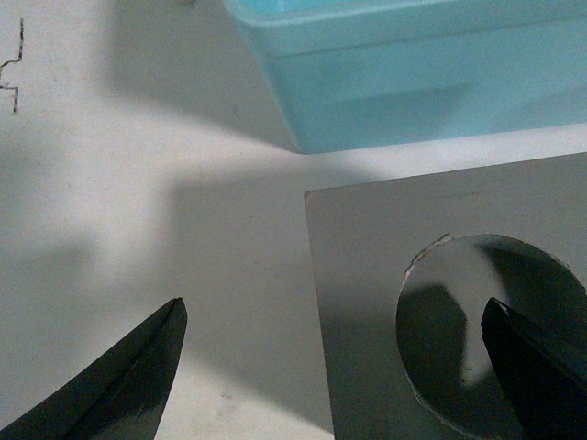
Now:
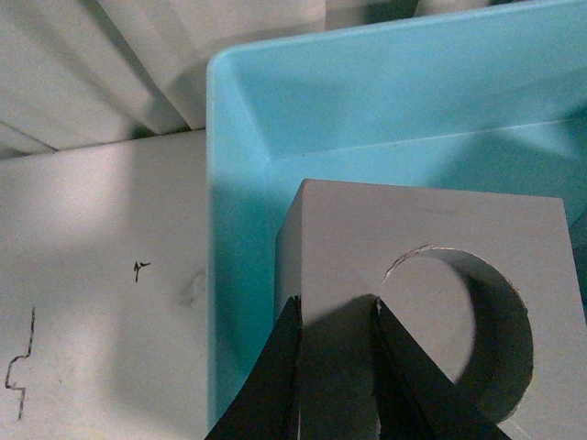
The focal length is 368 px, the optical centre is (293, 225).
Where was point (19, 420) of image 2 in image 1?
[14, 113]
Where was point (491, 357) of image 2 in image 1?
moved
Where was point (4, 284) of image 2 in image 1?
out of view
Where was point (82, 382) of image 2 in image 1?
[78, 78]
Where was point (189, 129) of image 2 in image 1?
out of view
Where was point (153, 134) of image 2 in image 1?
out of view
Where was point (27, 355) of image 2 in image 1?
[18, 59]
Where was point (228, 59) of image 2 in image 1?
out of view
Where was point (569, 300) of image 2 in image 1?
out of view
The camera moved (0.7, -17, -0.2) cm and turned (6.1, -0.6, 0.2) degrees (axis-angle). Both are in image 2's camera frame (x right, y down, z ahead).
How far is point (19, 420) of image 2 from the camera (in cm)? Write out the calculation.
Same point in image 1: (14, 113)
Lens distortion: small
With the camera's turn undone = (14, 113) rotated by (-6.1, 0.6, -0.2) degrees = (27, 156)
Shift in y = 156 - 420 = -264 px
Pixels from centre = 156 - 225 = -69 px
Depth = (focal length * move down - pixels from centre * move ahead) / shift = (368 * (-17) - (-69) * (-0.2)) / (-264) = (-6256 - 13.8) / (-264) = -6269.8 / (-264) = 23.7 cm
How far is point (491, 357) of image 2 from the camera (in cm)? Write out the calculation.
Same point in image 1: it moved, so can't triangulate
Depth by eye ≈ 10.9 cm
